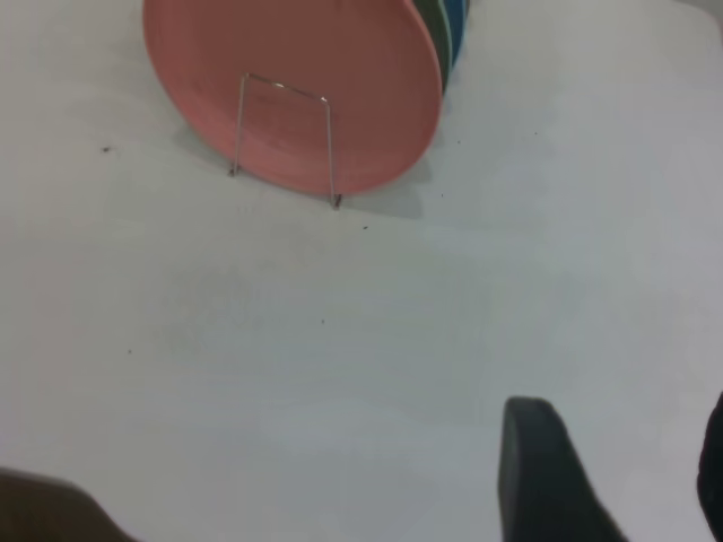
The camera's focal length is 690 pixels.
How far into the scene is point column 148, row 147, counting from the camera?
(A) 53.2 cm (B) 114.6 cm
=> A
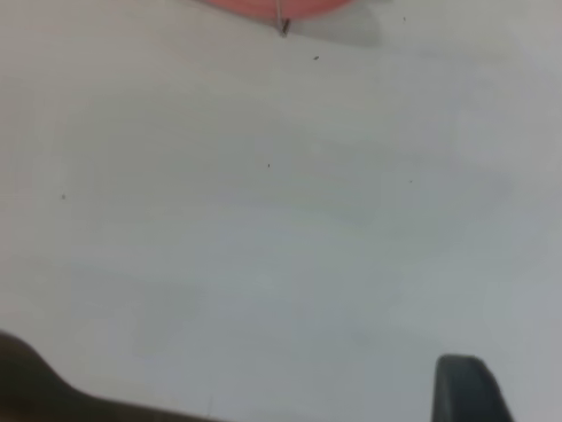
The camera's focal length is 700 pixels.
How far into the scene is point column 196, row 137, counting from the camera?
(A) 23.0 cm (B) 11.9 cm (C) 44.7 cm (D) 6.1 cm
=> C
